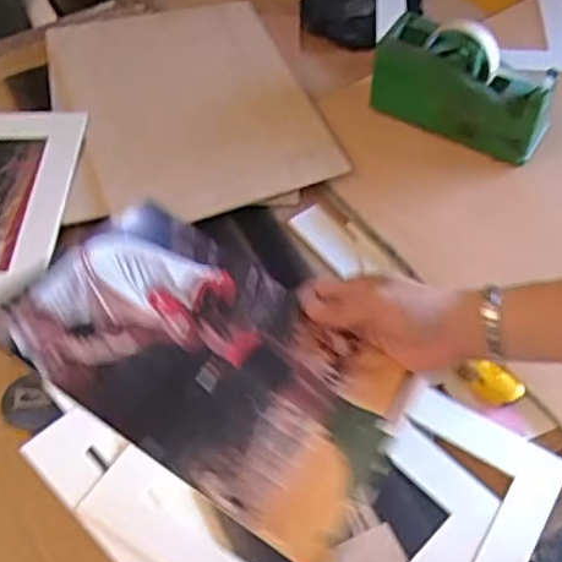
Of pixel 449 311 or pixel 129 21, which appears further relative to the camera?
pixel 129 21

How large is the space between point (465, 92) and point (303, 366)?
44.7 centimetres

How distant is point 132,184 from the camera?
29.77 inches

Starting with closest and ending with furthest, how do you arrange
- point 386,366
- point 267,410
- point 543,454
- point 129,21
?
point 267,410 < point 386,366 < point 543,454 < point 129,21

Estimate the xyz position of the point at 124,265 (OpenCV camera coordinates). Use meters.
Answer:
(-0.111, -0.010, 0.506)

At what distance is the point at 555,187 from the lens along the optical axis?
0.81 m

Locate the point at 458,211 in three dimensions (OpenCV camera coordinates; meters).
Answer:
(0.201, -0.077, 0.782)

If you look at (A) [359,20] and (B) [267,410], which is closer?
(B) [267,410]

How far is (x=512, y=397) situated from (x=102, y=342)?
15.51 inches

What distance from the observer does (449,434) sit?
0.62 m

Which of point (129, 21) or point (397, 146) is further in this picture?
point (129, 21)

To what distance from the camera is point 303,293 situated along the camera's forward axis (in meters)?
0.56

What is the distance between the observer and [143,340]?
466 millimetres

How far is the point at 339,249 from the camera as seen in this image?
0.76m

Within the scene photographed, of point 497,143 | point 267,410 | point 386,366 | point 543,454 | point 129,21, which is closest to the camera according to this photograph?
point 267,410

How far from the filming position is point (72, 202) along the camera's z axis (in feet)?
2.52

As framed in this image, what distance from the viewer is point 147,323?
47.7 centimetres

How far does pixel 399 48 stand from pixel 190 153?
10.62 inches

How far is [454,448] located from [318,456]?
0.710 ft

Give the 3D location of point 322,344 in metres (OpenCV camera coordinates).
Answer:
(0.032, 0.049, 0.523)

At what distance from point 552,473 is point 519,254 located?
0.25m

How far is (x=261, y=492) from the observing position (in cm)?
41.6

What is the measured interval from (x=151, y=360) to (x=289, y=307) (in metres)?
0.12
